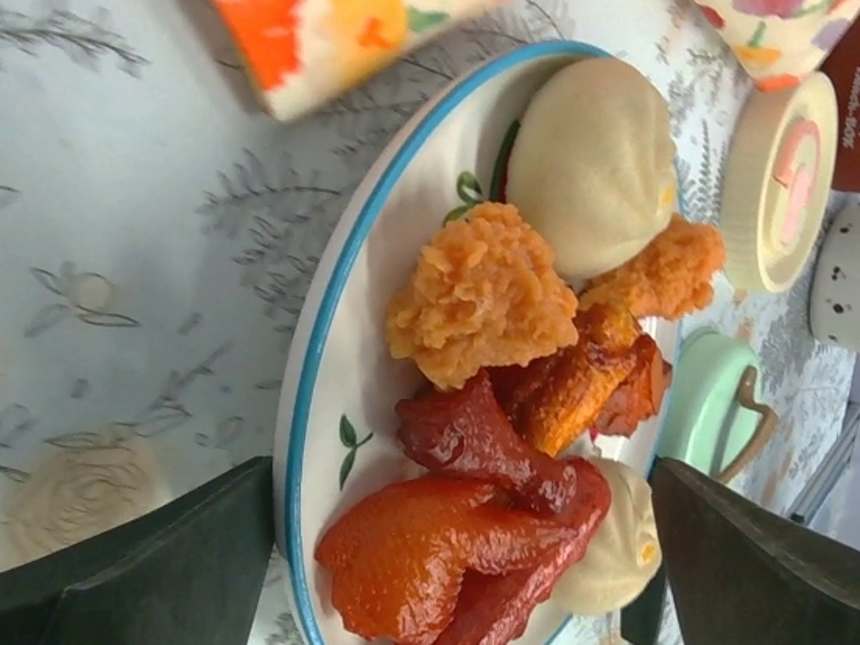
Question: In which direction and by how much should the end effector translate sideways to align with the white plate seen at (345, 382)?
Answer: Left 29 mm

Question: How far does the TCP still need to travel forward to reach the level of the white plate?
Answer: 17 mm

